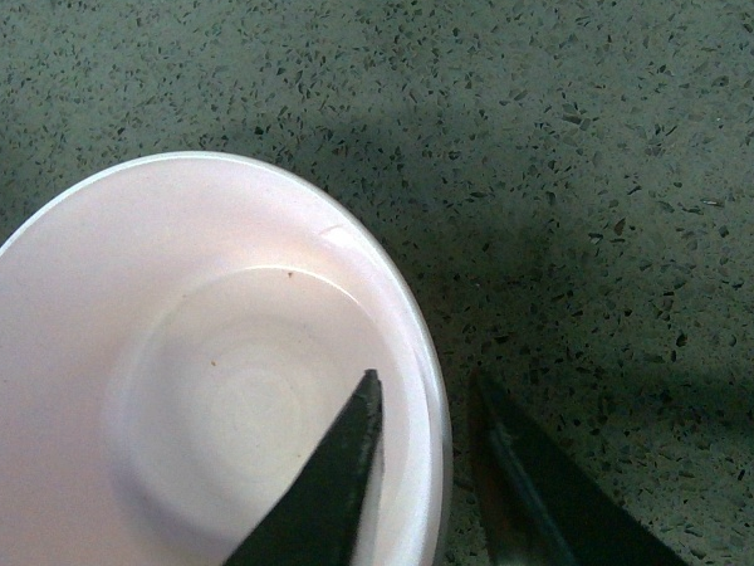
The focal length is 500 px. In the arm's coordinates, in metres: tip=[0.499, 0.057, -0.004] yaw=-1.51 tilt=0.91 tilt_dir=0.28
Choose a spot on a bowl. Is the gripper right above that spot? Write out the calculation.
Bowl: at (132, 341)
Going straight down, the gripper lands at: (421, 382)
Error right in the picture ≈ -0.086 m
Error up in the picture ≈ 0.014 m
Picture right, in the arm's axes = (cos(yaw), sin(yaw)) = (cos(-1.51), sin(-1.51)) = (0.061, -0.998)
Picture up, in the arm's axes = (-sin(yaw), cos(yaw)) = (0.998, 0.061)
Move = error right · picture right + error up · picture up = -0.086 · (0.061, -0.998) + 0.014 · (0.998, 0.061) = (0.009, 0.087) m
New position = tip + move = (0.499, 0.057) + (0.009, 0.087) = (0.508, 0.144) m
Length of the move = √(0.009² + 0.087²) = 0.087 m
Lined up (within 0.02 m)? 0.087 ≥ 0.02, so no
